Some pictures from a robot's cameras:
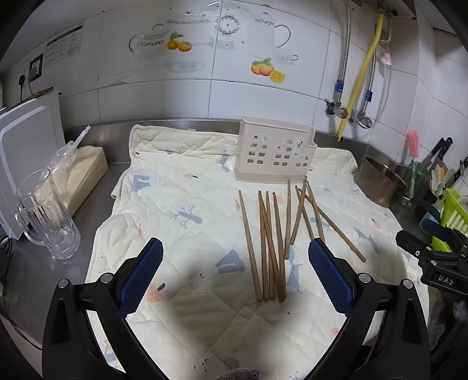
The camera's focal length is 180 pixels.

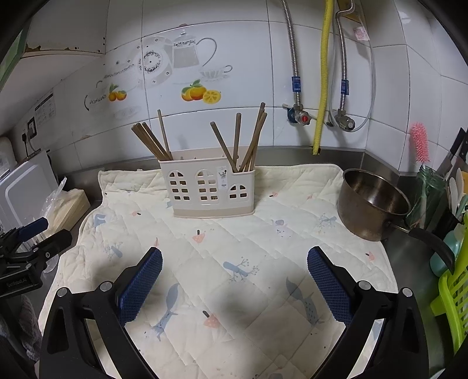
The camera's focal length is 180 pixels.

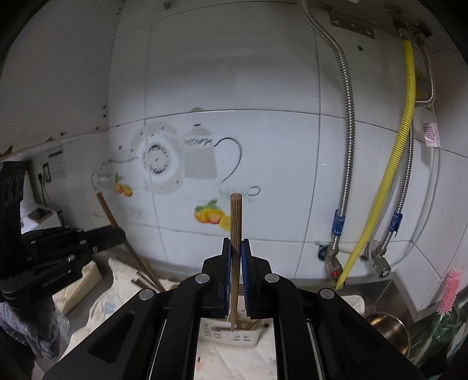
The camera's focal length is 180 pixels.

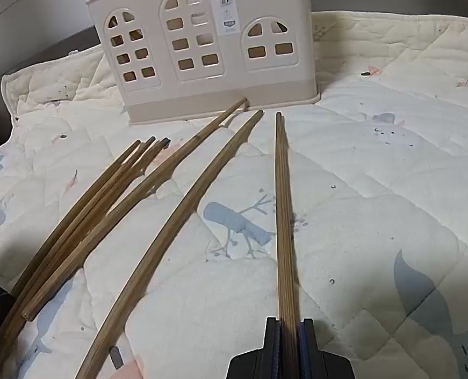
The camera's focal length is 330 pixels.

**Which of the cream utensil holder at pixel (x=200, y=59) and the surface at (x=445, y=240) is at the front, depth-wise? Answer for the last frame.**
The surface at (x=445, y=240)

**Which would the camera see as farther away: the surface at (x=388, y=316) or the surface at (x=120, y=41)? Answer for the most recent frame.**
The surface at (x=120, y=41)

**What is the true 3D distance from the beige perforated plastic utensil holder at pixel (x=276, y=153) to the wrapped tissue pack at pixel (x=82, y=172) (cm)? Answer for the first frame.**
45.4 centimeters

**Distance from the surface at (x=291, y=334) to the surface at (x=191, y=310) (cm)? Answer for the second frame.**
14.6 centimeters

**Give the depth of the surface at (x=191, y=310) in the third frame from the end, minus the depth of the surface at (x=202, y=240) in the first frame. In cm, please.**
-5.1 centimeters

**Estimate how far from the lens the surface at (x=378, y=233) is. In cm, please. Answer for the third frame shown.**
29.0 centimeters

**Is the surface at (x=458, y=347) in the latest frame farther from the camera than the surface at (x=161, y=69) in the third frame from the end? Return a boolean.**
False

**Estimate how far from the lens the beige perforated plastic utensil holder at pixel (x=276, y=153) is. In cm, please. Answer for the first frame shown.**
39.6 centimeters

